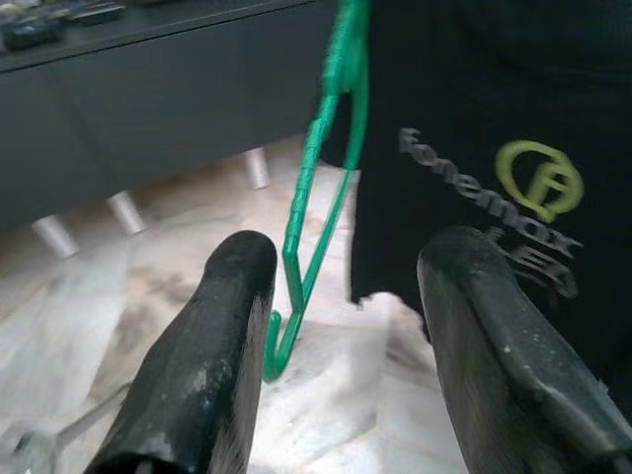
Pixel column 134, row 242 lies at roughly 46.3 in from the camera.
Pixel column 562, row 174 lies at roughly 12.2 in from the camera.
Pixel column 402, row 136 lies at roughly 14.7 in from the camera.
Pixel column 278, row 434 lies at roughly 30.5 in from the camera.
